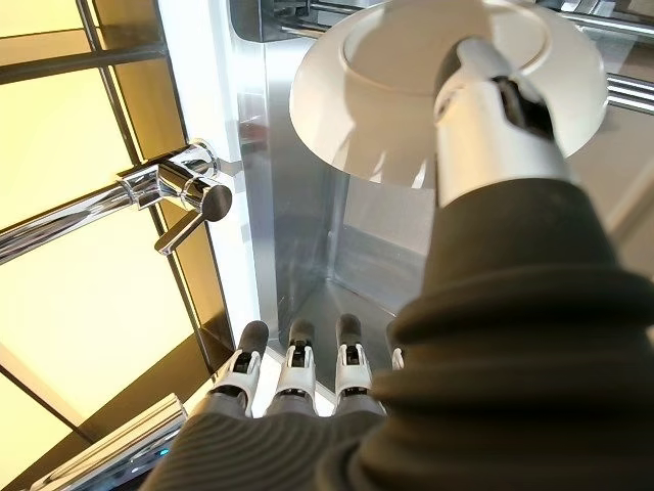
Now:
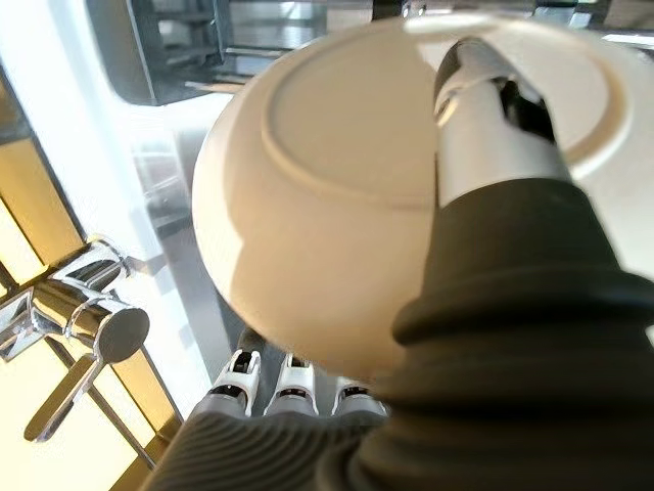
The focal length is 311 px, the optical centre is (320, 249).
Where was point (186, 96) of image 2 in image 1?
[281, 37]
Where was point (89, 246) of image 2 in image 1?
[191, 146]
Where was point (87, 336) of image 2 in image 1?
[195, 197]
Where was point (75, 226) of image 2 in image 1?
[182, 130]
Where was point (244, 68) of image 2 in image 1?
[323, 20]
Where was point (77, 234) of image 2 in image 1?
[182, 137]
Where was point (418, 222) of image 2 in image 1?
[404, 98]
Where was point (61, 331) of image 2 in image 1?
[177, 195]
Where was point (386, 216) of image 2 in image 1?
[390, 95]
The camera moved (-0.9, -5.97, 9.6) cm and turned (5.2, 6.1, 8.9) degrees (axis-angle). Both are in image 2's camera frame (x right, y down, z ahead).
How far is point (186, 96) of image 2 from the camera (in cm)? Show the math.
Same point in image 1: (281, 37)
Lens distortion: small
Without the rotation = (281, 37) rotated by (-5.2, -6.1, -8.9) degrees = (220, 82)
Shift in x = 220 - 186 = 34 px
Pixels from centre = 220 - 320 = -100 px
Depth = (focal length * move right - pixels from centre * move ahead) / shift = (311 * (-0.9) - (-100) * 9.6) / 34 = (-279.9 - (-960)) / 34 = 680.1 / 34 = 20.0 cm
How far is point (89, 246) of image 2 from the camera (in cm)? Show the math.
Same point in image 1: (191, 146)
Lens distortion: small
Without the rotation = (191, 146) rotated by (-5.2, -6.1, -8.9) degrees = (141, 196)
Shift in x = 141 - 89 = 52 px
Pixels from centre = 141 - 320 = -179 px
Depth = (focal length * move right - pixels from centre * move ahead) / shift = (311 * (-0.9) - (-179) * 9.6) / 52 = (-279.9 - (-1718.4)) / 52 = 1438.5 / 52 = 27.7 cm
